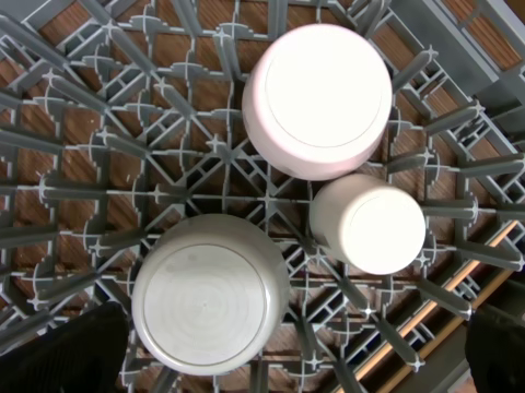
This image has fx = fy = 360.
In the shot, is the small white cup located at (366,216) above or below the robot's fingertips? The small white cup located at (366,216) appears above the robot's fingertips in the shot.
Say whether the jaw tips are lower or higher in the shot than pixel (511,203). In the shot, the jaw tips appear lower than pixel (511,203).
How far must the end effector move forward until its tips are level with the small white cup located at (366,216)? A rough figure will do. 12 centimeters more.
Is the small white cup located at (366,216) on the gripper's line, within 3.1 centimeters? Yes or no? No
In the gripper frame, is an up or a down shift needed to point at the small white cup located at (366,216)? Move down.
